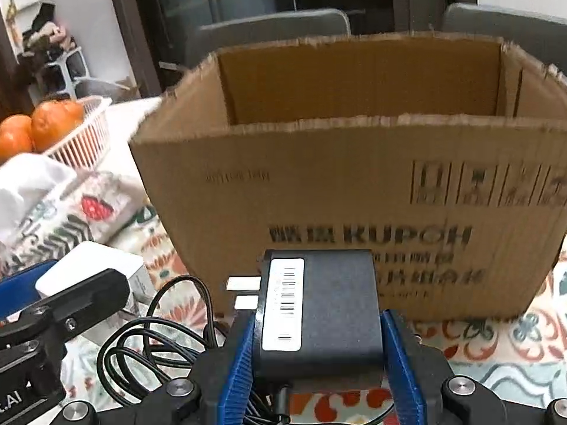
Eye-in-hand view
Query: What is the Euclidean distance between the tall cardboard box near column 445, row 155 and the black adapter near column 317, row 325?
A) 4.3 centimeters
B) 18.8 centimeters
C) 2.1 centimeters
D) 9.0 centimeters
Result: D
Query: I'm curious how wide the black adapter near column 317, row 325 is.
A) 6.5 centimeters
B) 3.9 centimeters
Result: B
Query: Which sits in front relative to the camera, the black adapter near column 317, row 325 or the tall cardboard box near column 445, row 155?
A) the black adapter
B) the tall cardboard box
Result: A
